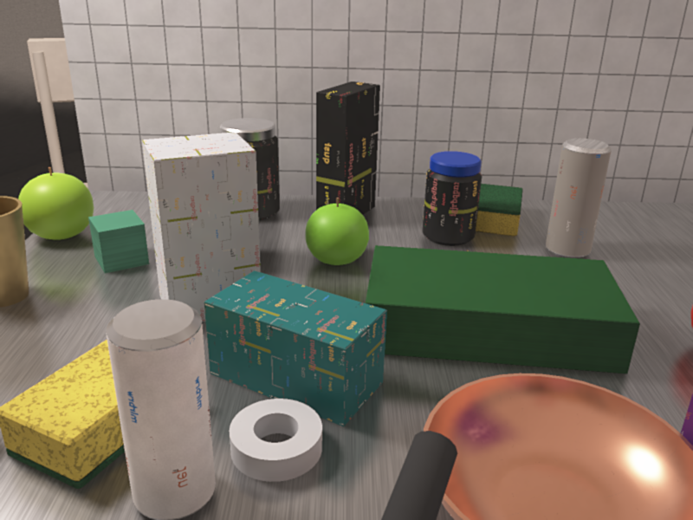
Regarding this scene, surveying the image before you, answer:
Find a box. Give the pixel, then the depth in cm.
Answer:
[347, 145], 80.5 cm

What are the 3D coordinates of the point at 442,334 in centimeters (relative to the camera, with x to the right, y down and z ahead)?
(8.3, 6.5, 56.9)

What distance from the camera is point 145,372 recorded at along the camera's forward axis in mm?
358

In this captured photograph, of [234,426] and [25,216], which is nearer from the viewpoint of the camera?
[234,426]

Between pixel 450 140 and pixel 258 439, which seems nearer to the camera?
pixel 258 439

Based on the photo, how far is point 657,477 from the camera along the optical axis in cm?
42.9

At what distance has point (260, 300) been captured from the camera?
20.64 inches

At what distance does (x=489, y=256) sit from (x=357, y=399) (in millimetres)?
231

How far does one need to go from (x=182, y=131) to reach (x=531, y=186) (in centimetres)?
53.9

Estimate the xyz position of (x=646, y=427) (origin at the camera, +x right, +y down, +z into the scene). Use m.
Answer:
(0.207, 0.115, 0.449)

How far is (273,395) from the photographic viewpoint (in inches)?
20.52

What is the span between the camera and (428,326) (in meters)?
0.566

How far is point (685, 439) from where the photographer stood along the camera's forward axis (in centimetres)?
42.5

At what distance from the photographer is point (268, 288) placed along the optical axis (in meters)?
0.543

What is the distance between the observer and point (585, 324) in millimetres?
549

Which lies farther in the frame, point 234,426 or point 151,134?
point 151,134

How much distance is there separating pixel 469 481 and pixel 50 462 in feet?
0.918

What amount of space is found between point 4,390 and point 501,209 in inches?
22.94

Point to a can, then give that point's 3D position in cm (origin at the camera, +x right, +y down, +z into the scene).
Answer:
(163, 406), at (-10.4, 8.3, 36.9)
